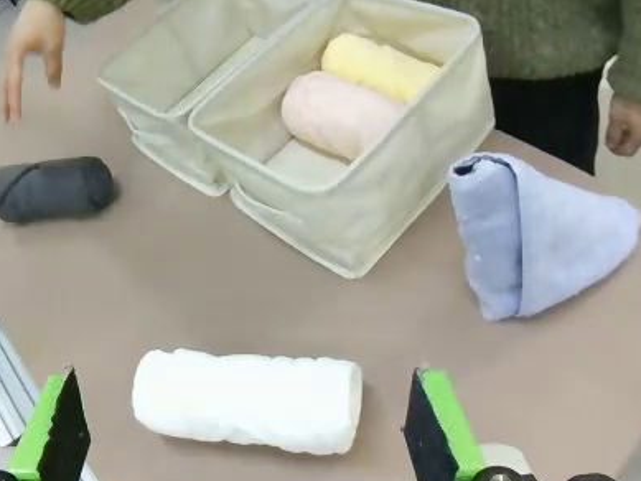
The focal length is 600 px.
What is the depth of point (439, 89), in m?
0.550
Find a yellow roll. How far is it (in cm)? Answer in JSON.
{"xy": [361, 61], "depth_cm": 69.0}
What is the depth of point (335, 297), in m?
0.613
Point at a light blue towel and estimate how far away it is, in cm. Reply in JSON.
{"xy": [546, 238], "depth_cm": 44.7}
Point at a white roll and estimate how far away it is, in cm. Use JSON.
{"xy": [295, 406], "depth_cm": 47.4}
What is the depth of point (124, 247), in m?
0.767
